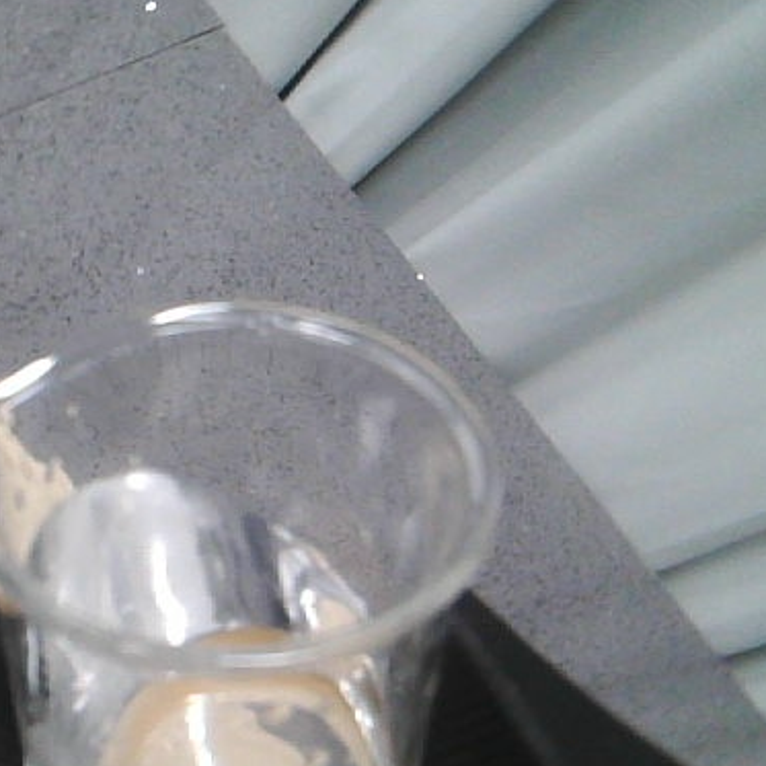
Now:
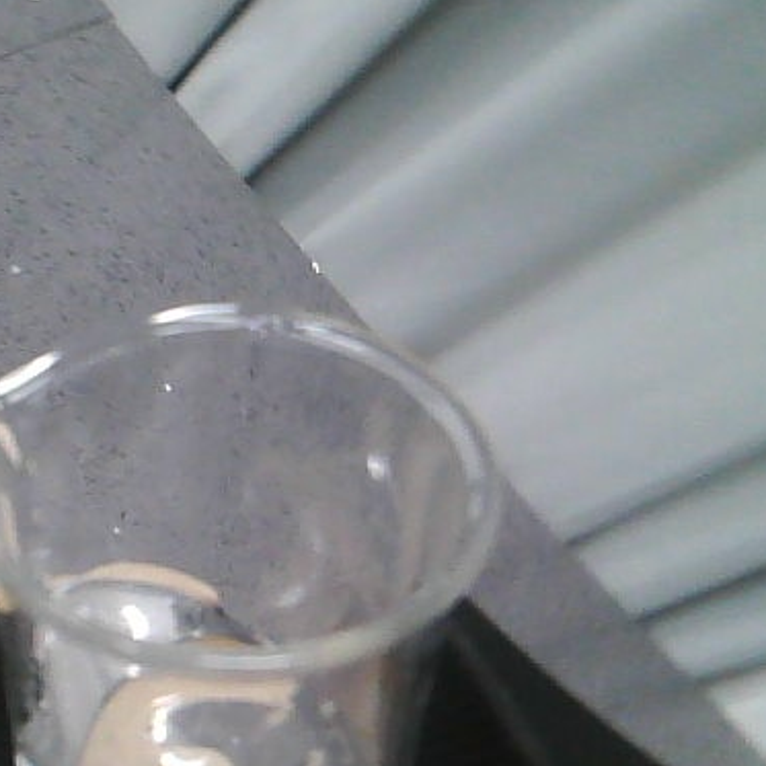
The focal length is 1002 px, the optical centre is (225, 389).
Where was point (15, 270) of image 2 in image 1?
[139, 271]
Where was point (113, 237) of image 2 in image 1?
[228, 240]
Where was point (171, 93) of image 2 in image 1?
[281, 101]
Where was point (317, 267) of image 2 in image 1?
[421, 278]
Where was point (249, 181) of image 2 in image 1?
[356, 189]
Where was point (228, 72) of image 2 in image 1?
[337, 82]
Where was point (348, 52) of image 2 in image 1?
[458, 61]
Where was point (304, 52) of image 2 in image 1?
[415, 62]
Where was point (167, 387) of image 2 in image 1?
moved
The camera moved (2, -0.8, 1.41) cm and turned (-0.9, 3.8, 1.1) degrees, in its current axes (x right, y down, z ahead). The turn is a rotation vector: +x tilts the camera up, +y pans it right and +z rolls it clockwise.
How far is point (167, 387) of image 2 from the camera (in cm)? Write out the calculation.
Match in image 1: it moved, so can't triangulate
Depth ≈ 12.2 cm
